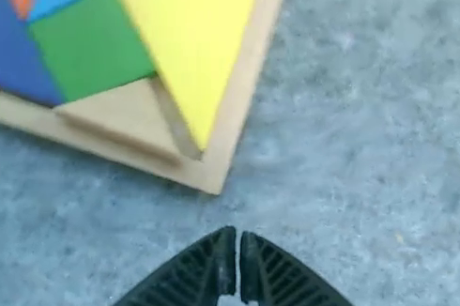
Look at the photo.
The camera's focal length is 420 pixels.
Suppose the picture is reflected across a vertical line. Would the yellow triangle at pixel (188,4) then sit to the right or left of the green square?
left
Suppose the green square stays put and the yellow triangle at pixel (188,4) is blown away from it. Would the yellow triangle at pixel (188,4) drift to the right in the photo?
yes
